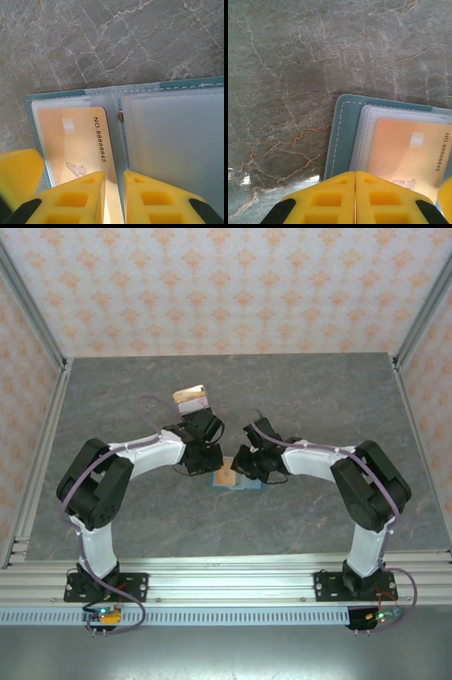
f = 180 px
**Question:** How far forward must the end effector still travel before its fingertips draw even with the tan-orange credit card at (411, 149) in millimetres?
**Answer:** 15 mm

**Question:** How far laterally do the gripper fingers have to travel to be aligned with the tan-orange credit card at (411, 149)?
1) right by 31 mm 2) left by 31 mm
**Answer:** 1

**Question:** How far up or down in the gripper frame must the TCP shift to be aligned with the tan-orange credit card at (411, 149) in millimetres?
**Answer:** Up by 9 mm

